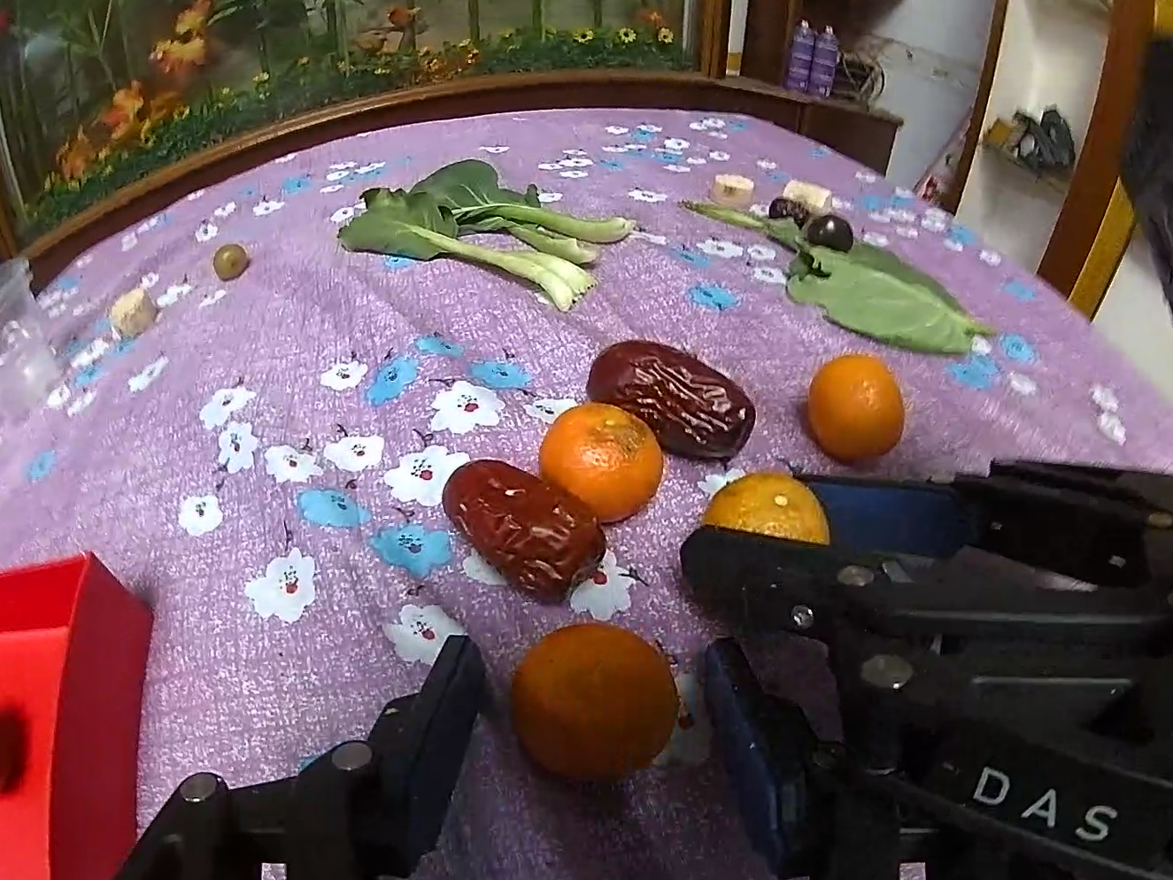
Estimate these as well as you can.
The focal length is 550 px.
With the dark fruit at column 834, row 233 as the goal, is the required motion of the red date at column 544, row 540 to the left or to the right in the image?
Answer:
Right.
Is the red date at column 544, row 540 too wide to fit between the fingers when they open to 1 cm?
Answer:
Yes.
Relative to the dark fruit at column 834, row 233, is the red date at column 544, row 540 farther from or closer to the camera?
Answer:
Closer.
